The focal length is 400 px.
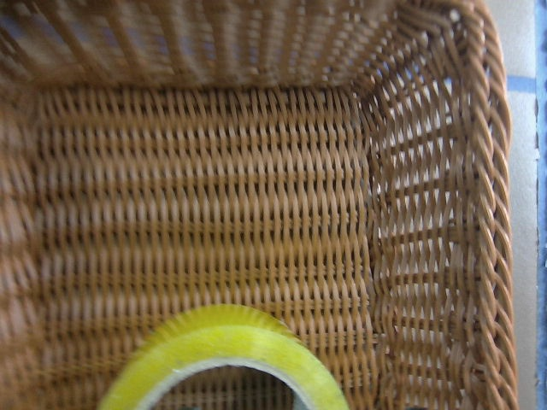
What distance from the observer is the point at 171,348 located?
0.497 feet

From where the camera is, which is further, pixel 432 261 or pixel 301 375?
pixel 432 261

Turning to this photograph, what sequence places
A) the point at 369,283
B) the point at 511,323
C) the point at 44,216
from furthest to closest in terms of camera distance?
the point at 369,283, the point at 44,216, the point at 511,323

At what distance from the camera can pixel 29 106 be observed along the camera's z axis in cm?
18.8

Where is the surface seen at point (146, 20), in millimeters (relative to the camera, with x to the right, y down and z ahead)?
(-53, -78, 166)

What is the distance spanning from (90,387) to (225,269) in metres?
0.084

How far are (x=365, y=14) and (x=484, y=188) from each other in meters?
0.091

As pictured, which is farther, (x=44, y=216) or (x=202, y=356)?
(x=44, y=216)

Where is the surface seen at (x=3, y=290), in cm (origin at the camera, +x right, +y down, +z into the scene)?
(-11.9, 3.7, 17.5)

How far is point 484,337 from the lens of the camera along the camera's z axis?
16.8cm

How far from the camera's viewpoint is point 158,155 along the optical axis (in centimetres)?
20.0

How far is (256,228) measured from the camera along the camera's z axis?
0.208 metres

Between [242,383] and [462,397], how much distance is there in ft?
0.342

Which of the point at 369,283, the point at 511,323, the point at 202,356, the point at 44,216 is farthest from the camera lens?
the point at 369,283

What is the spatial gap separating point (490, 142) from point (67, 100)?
193 mm

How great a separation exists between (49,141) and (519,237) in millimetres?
270

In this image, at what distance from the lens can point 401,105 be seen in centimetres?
20.4

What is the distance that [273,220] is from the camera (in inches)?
8.28

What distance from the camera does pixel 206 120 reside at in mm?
206

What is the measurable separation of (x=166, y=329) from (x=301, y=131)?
0.393 feet

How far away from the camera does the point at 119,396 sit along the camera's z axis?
0.150 m

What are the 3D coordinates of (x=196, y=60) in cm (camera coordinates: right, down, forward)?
(-3.7, -7.0, 18.9)
